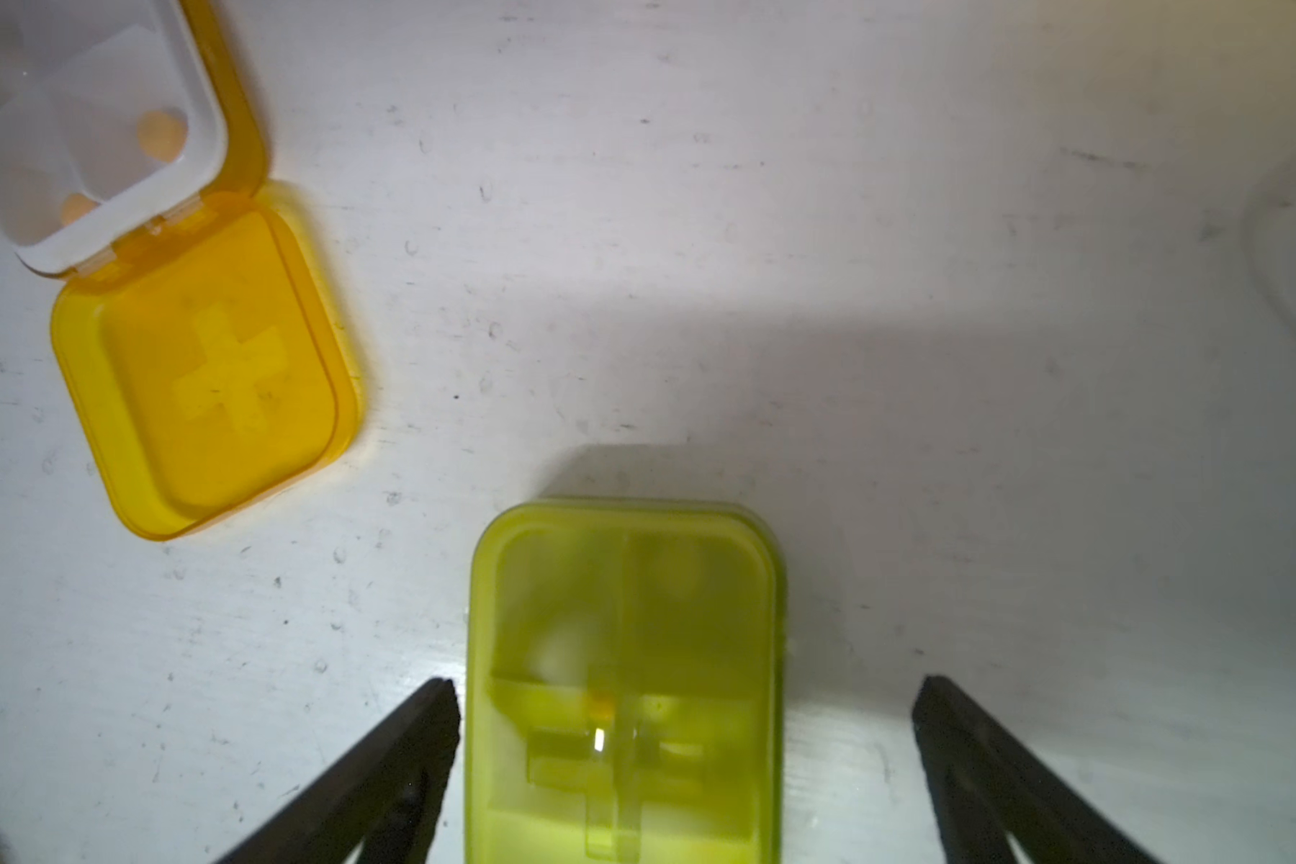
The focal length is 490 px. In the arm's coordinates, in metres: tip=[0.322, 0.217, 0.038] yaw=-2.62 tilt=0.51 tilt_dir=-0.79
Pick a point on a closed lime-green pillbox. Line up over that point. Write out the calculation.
Closed lime-green pillbox: pixel (623, 672)
Spot straight below the gripper: (696, 679)
Error right in the image ~ -0.016 m
Error up in the image ~ 0.000 m
Image right, in the arm's axes = (cos(yaw), sin(yaw)) = (cos(-2.62), sin(-2.62)) = (-0.867, -0.498)
Image up, in the arm's axes = (-sin(yaw), cos(yaw)) = (0.498, -0.867)
Move = error right * image right + error up * image up = -0.016 * (-0.867, -0.498) + 0.000 * (0.498, -0.867) = (0.014, 0.008) m
Goal = tip + move = (0.322, 0.217) + (0.014, 0.008) = (0.336, 0.225) m
Length of the move = sqrt(0.014**2 + 0.008**2) = 0.016 m
Already lined up (within 0.02 m)? 0.016 < 0.02, so yes
